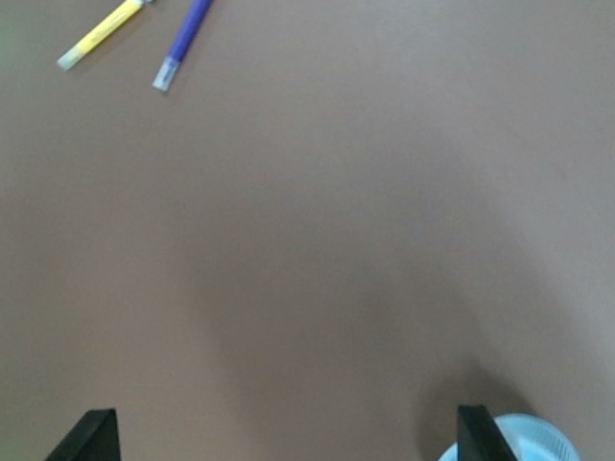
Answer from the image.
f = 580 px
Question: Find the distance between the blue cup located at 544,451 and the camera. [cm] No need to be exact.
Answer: 36 cm.

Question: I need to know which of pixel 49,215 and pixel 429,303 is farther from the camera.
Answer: Pixel 49,215.

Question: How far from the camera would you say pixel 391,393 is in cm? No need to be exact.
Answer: 46 cm.

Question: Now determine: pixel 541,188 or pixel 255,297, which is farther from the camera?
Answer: Pixel 255,297.

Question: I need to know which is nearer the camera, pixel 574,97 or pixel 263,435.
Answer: Pixel 574,97.

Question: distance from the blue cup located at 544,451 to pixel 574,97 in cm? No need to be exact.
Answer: 26 cm.

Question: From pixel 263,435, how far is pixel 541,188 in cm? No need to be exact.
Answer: 31 cm.

